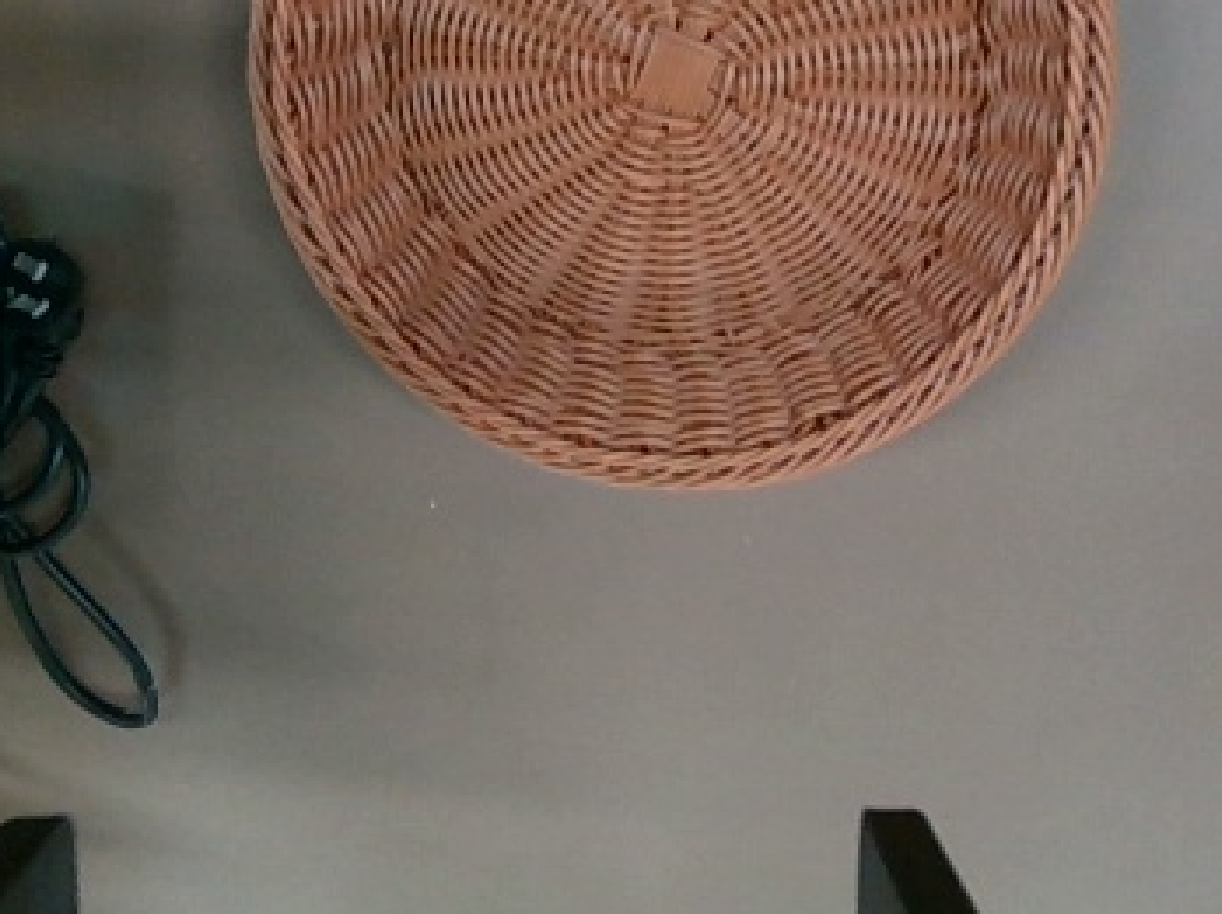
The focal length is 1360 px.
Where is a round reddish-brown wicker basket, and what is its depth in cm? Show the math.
Position in the image: (677, 71)
Edges: (253, 54), (1111, 54)
Size in the image = 1111 - 253 = 858 px
Real size ≈ 28.9 cm
Distance from the camera = focal length × real size / size in the image = 1360 × 28.9 / 858 = 45.8 cm
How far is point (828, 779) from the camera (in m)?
0.606
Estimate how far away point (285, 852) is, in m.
0.647
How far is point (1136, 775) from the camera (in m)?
0.592
